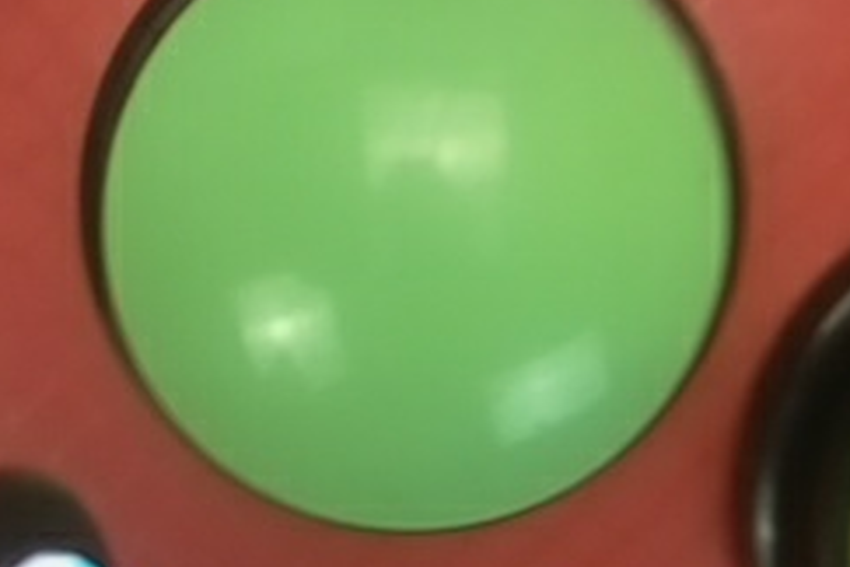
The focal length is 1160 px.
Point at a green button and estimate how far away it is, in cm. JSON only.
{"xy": [411, 155], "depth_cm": 12.9}
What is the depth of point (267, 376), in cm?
12.8
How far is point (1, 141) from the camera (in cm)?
15.6
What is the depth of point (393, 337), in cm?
13.0
